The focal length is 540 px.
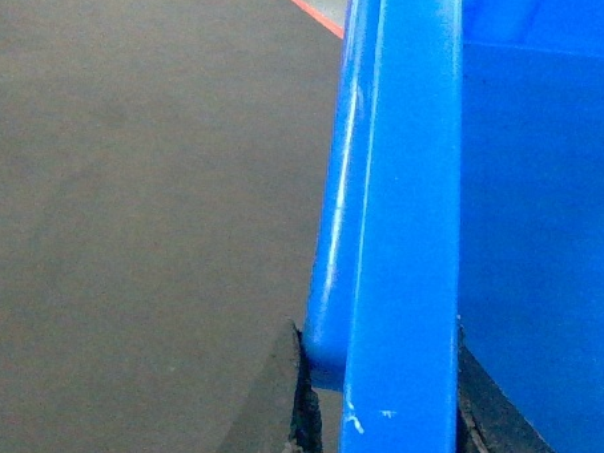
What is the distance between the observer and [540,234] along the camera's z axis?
0.256 meters

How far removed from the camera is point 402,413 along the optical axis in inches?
2.70

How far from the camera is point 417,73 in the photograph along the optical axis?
3.64 inches

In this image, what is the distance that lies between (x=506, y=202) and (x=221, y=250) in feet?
1.054

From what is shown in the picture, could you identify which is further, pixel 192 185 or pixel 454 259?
pixel 192 185

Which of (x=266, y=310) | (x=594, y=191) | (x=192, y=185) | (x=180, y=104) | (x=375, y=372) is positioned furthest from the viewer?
(x=180, y=104)

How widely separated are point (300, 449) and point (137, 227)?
19.79 inches

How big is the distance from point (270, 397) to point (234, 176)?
57.7 centimetres

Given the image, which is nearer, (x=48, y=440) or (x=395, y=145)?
(x=395, y=145)

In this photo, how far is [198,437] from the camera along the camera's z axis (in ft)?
1.256

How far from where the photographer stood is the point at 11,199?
57.9 centimetres

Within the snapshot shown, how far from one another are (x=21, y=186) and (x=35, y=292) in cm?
19.0

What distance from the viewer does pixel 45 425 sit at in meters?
0.355

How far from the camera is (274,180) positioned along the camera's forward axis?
0.662 metres

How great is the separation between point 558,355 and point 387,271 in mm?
190

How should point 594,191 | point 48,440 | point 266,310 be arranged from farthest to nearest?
point 266,310, point 48,440, point 594,191

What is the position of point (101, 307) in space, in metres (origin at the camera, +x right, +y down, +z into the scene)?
(-0.164, 0.067, 0.453)

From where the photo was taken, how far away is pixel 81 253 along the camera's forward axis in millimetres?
512

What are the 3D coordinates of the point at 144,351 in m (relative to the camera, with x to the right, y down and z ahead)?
(-0.119, 0.095, 0.415)

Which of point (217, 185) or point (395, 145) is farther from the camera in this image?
point (217, 185)

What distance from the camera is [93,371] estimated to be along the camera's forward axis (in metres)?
0.394

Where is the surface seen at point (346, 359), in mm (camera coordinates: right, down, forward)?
(7, 19, 79)

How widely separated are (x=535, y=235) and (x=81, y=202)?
1.555ft
